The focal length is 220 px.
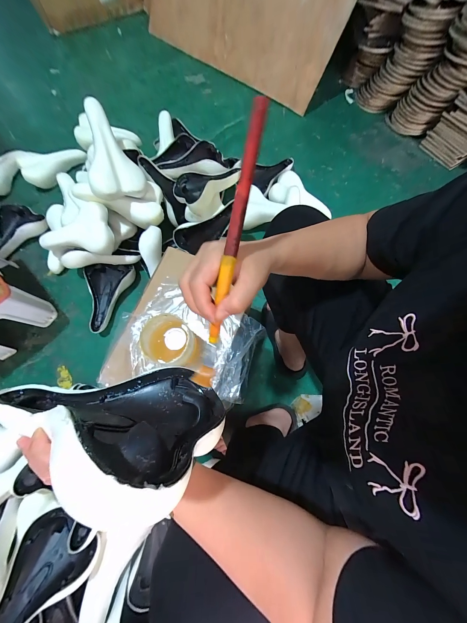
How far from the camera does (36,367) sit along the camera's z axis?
0.714 m

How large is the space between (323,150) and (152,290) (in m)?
1.058

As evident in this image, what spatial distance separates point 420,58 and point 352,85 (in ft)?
0.940

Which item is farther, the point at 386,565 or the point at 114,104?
the point at 114,104

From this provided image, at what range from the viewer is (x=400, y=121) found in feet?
3.410

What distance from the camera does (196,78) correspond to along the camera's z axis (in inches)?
46.88

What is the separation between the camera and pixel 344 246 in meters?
0.308

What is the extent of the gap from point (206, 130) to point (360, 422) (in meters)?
1.321

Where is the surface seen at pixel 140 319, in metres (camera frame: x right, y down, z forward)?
(-0.215, 0.018, 0.516)

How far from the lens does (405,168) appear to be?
0.987 m

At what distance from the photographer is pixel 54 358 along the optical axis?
28.54 inches

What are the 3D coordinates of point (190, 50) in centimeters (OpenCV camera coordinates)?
(-25.2, -153.9, 132.5)

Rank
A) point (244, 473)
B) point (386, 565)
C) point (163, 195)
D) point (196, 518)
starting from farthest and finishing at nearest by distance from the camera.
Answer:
1. point (163, 195)
2. point (244, 473)
3. point (196, 518)
4. point (386, 565)

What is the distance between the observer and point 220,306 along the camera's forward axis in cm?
22.9

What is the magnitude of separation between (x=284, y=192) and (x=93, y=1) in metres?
1.276

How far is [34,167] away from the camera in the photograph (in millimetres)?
877

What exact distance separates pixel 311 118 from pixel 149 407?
145.1 cm

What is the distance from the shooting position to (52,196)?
2.948ft

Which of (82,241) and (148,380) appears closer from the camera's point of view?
(148,380)

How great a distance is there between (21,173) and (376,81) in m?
1.604

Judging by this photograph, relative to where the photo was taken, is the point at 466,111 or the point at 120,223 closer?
the point at 120,223

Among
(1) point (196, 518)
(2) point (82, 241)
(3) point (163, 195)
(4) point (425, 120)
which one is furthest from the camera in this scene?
(4) point (425, 120)

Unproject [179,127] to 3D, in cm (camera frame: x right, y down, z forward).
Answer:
(-23.1, -79.3, 96.8)
